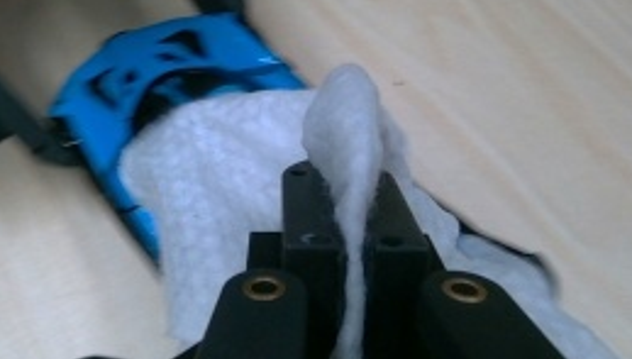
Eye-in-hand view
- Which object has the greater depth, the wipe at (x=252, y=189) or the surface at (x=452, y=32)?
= surface at (x=452, y=32)
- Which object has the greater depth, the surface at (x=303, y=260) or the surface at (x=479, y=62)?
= surface at (x=479, y=62)
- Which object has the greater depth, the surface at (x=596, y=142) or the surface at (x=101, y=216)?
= surface at (x=596, y=142)
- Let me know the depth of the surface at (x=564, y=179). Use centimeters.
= 16.9
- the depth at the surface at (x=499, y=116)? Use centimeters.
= 17.9
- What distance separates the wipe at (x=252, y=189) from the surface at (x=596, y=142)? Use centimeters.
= 12.9
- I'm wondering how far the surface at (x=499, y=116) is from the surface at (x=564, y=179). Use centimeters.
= 2.8
